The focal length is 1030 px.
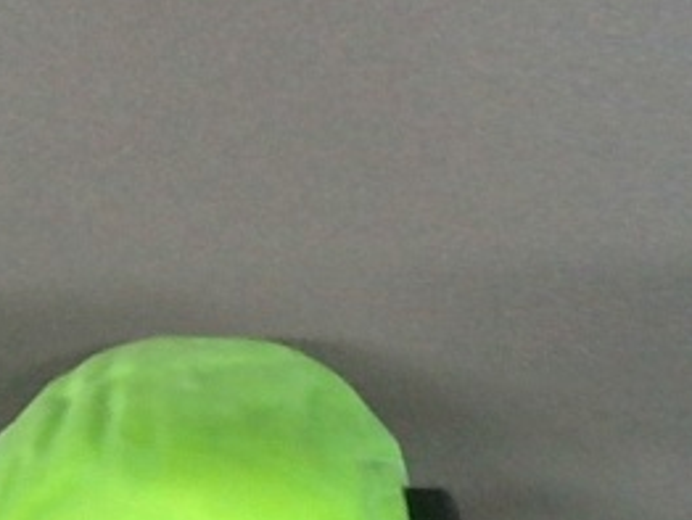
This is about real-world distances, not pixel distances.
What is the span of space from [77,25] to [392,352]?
0.074 m

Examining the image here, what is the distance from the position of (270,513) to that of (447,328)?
0.058m

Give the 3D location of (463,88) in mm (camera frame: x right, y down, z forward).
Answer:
(18, -28, 166)

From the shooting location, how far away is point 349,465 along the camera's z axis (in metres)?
0.139

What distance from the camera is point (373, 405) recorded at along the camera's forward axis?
0.578ft

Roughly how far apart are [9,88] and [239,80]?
0.037 meters

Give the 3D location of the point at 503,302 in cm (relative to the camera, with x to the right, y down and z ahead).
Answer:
(2.5, 0.7, 17.5)

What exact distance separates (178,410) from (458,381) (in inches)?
2.24

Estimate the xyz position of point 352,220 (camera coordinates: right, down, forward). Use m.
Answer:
(0.001, -0.007, 0.169)

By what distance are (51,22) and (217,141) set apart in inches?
1.28

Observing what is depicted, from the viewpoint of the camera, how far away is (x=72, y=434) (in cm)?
13.4

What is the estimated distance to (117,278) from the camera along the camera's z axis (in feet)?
0.546

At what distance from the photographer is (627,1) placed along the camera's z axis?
0.165 meters

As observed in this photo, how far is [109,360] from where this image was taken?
0.151 metres

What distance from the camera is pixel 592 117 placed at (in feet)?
0.555

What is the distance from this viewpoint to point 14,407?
0.556ft

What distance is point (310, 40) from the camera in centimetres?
16.1
